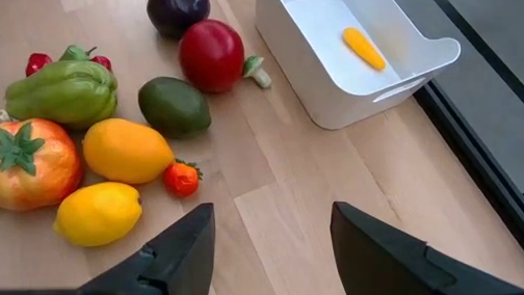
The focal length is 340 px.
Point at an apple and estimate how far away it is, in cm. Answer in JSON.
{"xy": [211, 53], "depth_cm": 32.7}
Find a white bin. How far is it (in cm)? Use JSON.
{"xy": [346, 45], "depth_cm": 40.8}
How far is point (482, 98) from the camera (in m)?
1.40
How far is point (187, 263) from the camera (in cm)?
7.0
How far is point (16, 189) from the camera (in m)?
0.26
